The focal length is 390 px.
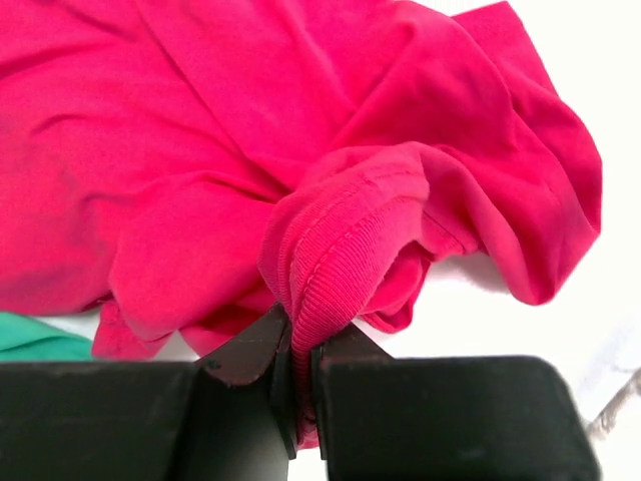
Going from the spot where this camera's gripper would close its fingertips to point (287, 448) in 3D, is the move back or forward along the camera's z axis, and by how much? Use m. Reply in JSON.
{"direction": "back", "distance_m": 0.057}

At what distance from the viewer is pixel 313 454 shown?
27.1cm

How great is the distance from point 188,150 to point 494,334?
240mm

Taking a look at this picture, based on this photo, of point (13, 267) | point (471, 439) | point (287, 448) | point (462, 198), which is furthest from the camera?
point (13, 267)

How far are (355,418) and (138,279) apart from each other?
21.3 centimetres

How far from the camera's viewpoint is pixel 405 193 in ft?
0.398

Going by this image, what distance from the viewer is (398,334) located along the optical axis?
0.268m

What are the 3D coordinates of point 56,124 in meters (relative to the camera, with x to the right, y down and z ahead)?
(-0.175, -0.079, 0.254)

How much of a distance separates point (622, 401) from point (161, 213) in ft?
1.083

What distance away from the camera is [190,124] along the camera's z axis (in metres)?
0.257

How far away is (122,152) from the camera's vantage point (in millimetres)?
251

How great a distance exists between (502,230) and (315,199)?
0.468 ft

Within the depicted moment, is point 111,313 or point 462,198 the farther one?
point 111,313

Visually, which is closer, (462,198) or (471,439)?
(471,439)

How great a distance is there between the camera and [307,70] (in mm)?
247

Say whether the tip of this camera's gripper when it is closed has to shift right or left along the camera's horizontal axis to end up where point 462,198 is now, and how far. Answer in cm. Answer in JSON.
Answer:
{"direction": "right", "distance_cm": 8.1}

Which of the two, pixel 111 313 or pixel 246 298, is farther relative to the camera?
pixel 111 313

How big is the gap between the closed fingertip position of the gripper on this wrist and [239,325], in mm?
87

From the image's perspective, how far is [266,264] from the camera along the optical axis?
126mm

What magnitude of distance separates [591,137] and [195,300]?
0.253 metres

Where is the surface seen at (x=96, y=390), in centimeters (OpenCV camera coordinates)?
(-1.9, 1.2, 3.2)

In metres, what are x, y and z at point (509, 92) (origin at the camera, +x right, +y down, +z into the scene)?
(0.109, -0.090, 0.228)

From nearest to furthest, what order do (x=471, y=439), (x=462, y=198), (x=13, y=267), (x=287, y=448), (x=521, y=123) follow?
1. (x=471, y=439)
2. (x=287, y=448)
3. (x=462, y=198)
4. (x=521, y=123)
5. (x=13, y=267)

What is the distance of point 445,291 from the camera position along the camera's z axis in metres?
0.267

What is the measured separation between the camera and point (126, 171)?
0.248 metres

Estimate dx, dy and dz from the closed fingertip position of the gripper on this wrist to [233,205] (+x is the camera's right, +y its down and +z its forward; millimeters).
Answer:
(-48, -40, 85)

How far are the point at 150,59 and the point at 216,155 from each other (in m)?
0.079
